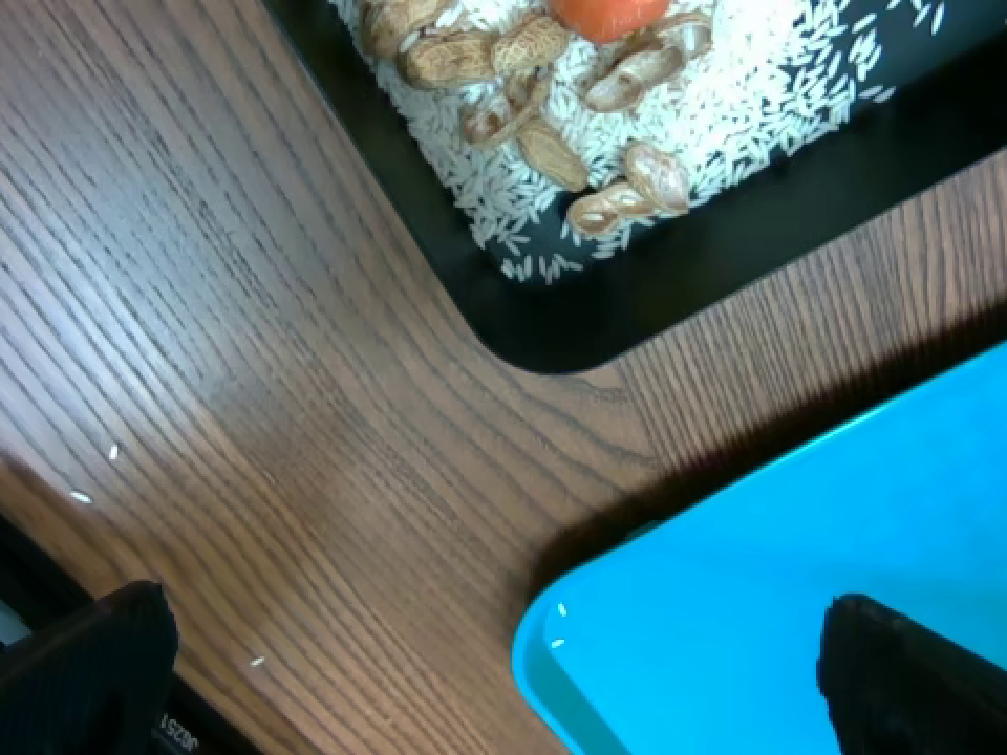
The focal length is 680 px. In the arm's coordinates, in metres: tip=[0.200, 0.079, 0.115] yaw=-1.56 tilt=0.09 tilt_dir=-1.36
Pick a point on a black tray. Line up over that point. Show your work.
Black tray: at (989, 82)
Spot straight below the gripper: (462, 319)
Gap right in the image ≈ 0.135 m
Gap up in the image ≈ 0.068 m
Image right, in the arm's axes = (cos(yaw), sin(yaw)) = (cos(-1.56), sin(-1.56)) = (0.011, -1.000)
Image up, in the arm's axes = (-sin(yaw), cos(yaw)) = (1.000, 0.011)
Move = gap right × image right + gap up × image up = 0.135 × (0.011, -1.000) + 0.068 × (1.000, 0.011) = (0.069, -0.134) m
Goal = tip + move = (0.200, 0.079) + (0.069, -0.134) = (0.269, -0.055) m
Distance to move = √(0.069² + (-0.134)²) = 0.151 m
Lined up before the move (within 0.02 m)? 0.151 ≥ 0.02, so no
